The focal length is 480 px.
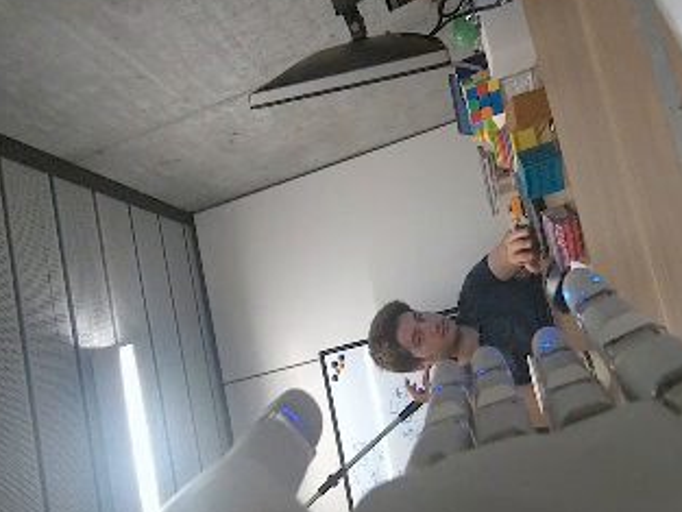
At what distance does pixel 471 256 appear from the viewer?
224.0 cm

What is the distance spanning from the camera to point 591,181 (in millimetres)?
430

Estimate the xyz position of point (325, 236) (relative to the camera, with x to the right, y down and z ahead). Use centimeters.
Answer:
(-6.6, -8.0, 248.0)

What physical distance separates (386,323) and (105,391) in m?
1.147

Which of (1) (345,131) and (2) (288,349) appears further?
(2) (288,349)

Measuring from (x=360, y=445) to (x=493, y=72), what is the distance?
5.505ft

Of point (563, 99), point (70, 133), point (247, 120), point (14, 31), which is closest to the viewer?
point (563, 99)

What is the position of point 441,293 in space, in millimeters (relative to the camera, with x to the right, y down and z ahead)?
(483, 169, 2258)

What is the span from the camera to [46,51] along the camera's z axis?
143.4 cm

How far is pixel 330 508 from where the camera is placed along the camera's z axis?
2.273 meters

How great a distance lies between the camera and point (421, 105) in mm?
2159

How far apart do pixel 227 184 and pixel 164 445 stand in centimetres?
114.2

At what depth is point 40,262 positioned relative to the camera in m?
1.752

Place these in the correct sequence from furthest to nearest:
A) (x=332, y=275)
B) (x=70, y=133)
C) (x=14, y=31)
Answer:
(x=332, y=275) > (x=70, y=133) > (x=14, y=31)

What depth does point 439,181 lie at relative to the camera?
234.1cm

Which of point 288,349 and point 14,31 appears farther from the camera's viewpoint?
point 288,349

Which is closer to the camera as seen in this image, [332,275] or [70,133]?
[70,133]

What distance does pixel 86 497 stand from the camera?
5.414ft

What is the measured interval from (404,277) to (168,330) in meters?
1.121

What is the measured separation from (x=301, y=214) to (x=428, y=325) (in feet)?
4.307

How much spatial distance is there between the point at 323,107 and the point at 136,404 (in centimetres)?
126.9

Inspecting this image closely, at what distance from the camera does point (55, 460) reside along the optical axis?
159.0 centimetres

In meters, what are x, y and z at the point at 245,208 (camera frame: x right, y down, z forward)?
(-0.489, -0.216, 2.611)
